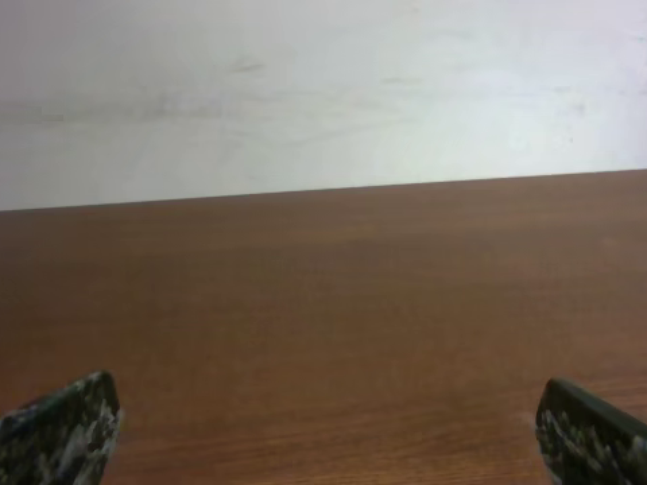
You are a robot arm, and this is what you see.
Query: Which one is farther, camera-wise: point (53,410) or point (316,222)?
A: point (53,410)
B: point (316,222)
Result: B: point (316,222)
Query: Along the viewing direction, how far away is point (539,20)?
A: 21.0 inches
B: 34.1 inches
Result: A: 21.0 inches
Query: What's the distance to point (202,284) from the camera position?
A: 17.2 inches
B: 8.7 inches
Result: A: 17.2 inches
